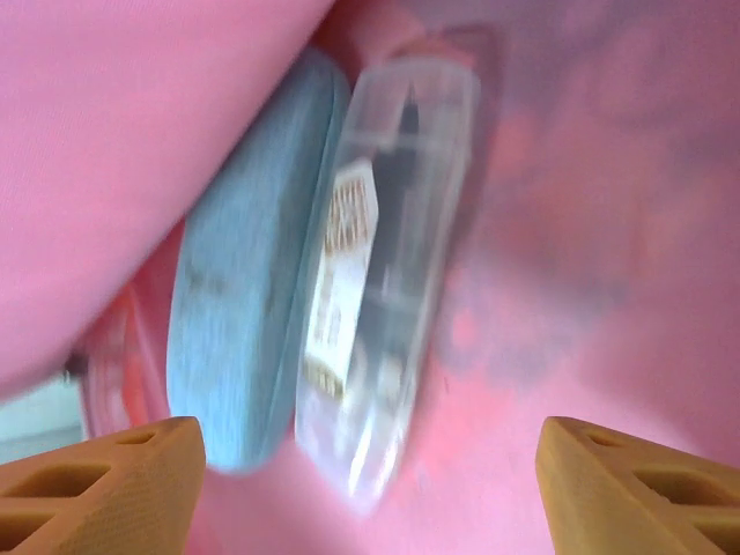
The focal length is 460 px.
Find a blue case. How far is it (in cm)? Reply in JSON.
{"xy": [236, 289], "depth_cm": 15.7}
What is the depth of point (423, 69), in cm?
13.6
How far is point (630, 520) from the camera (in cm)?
6.3
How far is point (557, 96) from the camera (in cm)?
11.3
